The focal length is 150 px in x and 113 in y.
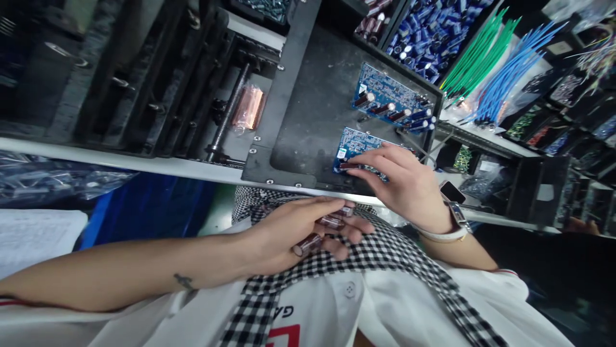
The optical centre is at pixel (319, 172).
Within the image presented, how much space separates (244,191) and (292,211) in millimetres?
321

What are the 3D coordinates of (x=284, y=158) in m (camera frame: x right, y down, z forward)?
(-0.045, -0.024, 0.193)

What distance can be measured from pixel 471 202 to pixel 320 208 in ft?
2.842

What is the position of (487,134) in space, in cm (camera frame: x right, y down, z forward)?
(52.2, -15.5, 46.8)

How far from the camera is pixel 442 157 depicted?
57.2 centimetres

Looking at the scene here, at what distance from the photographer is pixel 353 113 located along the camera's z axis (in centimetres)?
23.0

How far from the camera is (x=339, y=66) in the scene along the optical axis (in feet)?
0.701

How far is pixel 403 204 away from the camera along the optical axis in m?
0.163

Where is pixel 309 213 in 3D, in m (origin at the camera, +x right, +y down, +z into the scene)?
(-0.010, 0.052, 0.144)

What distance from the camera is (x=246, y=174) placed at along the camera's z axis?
139 millimetres

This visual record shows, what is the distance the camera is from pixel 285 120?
192 mm

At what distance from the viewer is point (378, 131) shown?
25.4cm

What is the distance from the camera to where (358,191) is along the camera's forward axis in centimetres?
23.7

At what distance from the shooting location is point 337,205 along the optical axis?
0.172 m
